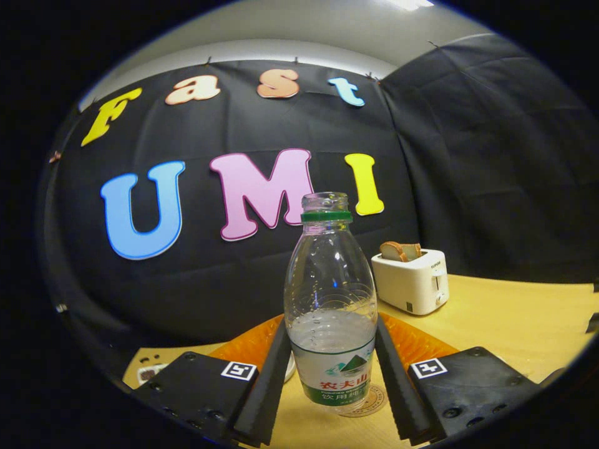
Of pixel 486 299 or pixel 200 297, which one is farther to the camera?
pixel 200 297

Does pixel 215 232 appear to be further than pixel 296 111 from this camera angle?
No

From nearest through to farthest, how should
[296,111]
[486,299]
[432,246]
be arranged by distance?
[486,299], [296,111], [432,246]

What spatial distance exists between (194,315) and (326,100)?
111.9 cm

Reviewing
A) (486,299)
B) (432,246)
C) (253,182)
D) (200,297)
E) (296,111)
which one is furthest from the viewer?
(432,246)

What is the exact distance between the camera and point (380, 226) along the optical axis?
80.0cm

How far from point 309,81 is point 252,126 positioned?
0.500 metres

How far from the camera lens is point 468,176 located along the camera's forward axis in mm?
703

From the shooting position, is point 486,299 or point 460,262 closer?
point 486,299

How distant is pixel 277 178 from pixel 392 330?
0.619 meters

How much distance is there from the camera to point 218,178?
583mm

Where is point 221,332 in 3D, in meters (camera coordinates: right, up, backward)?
(-0.250, -0.361, -0.502)

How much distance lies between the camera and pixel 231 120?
627 mm

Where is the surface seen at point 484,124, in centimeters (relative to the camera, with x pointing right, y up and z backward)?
(84.8, 59.0, -55.5)

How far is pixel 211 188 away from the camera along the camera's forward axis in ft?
1.870

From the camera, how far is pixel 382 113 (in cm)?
97.4

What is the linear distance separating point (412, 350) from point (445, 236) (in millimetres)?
1036

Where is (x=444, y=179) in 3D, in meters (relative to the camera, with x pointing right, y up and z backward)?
(0.721, 0.279, -0.826)

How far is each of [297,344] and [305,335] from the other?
0.48 inches

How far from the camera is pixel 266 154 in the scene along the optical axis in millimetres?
655

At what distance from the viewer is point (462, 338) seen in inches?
9.48

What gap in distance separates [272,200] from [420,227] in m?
0.793

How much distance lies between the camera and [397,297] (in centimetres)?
45.1
